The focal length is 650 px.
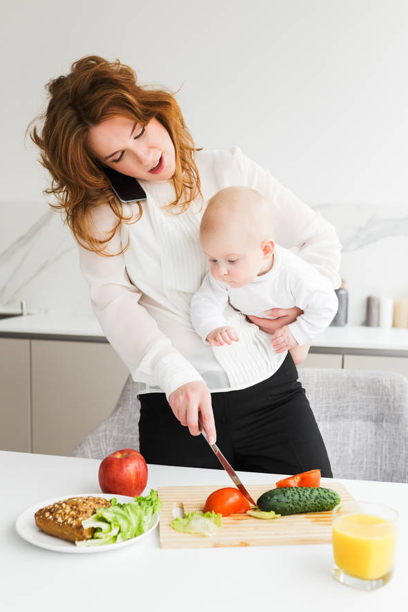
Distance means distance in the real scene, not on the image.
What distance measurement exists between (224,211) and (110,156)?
28cm

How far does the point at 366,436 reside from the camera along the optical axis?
2.01 meters

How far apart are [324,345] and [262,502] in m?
1.74

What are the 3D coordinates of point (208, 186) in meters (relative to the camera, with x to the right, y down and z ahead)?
(0.01, -0.29, 1.58)

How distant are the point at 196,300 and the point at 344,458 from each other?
86 cm

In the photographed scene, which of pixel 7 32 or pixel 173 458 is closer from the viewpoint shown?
pixel 173 458

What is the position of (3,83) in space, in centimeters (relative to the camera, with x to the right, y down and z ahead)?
(-112, -124, 367)

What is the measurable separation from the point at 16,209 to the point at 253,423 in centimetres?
264

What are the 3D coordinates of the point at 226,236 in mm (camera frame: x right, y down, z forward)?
(48, -150, 1396)

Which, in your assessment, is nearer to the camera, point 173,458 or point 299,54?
point 173,458

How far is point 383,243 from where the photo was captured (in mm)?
3280

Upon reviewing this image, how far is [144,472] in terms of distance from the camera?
122 cm

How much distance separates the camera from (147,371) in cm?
139

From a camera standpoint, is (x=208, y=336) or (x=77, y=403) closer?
(x=208, y=336)

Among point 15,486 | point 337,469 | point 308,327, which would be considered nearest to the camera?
point 15,486

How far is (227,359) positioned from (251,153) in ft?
6.94

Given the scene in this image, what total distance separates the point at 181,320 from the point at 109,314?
6.8 inches

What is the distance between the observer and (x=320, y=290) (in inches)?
59.9

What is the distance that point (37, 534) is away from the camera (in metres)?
1.04

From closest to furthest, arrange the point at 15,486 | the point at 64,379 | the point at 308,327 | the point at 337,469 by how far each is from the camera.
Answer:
1. the point at 15,486
2. the point at 308,327
3. the point at 337,469
4. the point at 64,379

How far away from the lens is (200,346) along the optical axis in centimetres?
151

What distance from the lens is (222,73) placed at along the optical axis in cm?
337

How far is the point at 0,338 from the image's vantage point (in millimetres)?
3143
